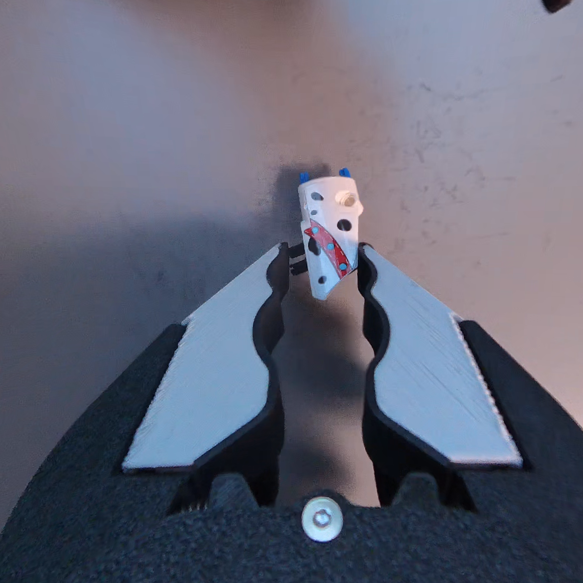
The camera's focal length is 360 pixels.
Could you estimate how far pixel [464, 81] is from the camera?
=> 17.6 centimetres
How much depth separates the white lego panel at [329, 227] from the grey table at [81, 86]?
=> 4.3 centimetres
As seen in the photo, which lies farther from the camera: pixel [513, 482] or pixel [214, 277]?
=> Pixel [214, 277]
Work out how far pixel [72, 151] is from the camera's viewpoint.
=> 17.8 centimetres
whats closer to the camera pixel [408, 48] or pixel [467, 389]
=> Pixel [467, 389]
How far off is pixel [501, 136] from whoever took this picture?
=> 16.9 centimetres
